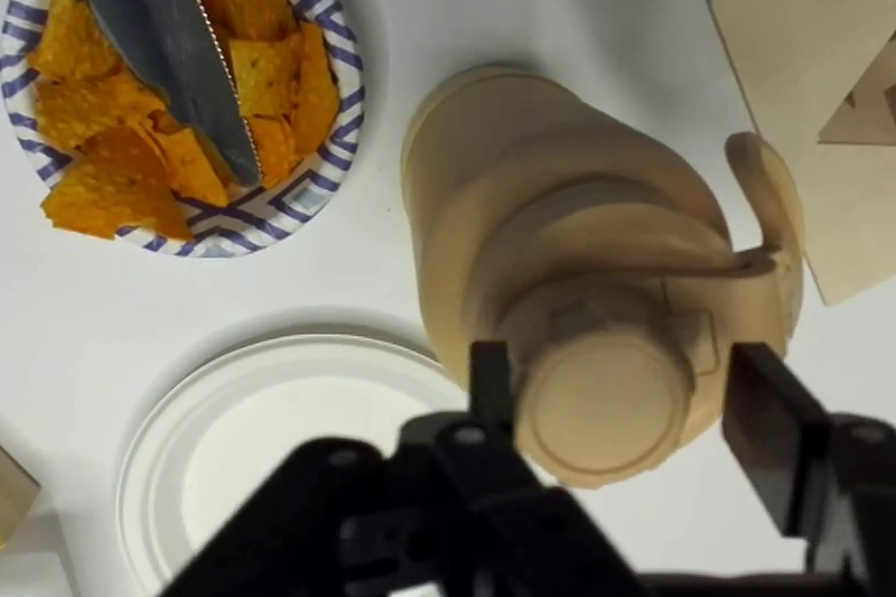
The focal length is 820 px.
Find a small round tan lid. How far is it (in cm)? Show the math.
Location: (608, 382)
Edges: (592, 292), (613, 480)
Size in the image = sqrt((613 - 592)^2 + (480 - 292)^2) = 189 px
Physical size ≈ 4.0 cm
Distance from the camera = focal length * physical size / size in the image = 820 * 4.0 / 189 = 17.4 cm
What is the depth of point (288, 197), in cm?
37.9
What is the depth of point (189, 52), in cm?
35.3
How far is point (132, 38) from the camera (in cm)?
35.3
